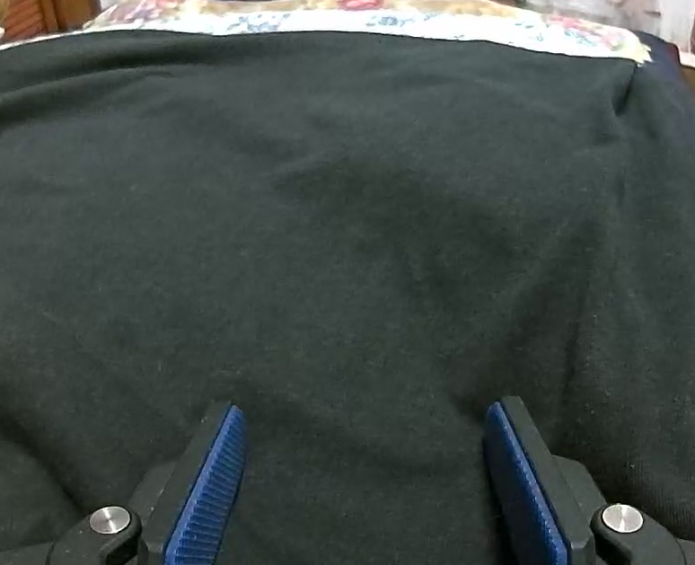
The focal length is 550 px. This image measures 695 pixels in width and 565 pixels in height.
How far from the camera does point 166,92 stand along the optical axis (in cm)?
25.5

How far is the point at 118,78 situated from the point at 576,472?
0.944 ft

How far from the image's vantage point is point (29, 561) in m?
0.070

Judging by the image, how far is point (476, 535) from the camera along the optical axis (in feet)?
0.341

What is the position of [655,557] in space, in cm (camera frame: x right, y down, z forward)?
(4.4, 4.0, 6.4)

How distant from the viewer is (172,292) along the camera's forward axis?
15.7cm

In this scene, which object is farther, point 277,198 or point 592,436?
point 277,198

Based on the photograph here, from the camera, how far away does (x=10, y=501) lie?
0.340 feet

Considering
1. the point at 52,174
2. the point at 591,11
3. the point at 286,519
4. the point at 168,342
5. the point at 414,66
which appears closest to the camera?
the point at 286,519

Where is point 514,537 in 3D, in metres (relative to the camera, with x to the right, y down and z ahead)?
(0.031, 0.048, 0.093)

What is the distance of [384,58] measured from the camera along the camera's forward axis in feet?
0.834

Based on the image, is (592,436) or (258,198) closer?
(592,436)

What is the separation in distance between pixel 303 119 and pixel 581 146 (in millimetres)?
109

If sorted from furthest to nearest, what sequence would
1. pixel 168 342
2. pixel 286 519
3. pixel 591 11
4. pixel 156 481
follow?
1. pixel 591 11
2. pixel 168 342
3. pixel 286 519
4. pixel 156 481

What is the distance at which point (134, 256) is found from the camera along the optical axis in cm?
17.0

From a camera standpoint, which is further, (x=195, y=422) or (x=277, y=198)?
(x=277, y=198)

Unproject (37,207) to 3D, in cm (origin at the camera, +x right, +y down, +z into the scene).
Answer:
(-12.2, -2.9, 19.3)

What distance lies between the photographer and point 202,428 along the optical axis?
0.342 ft

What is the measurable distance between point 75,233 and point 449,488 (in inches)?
5.83

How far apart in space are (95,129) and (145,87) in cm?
4.1

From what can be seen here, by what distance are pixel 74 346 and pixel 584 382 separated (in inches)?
4.97

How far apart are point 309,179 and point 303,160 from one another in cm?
1.3

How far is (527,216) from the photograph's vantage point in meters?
0.148
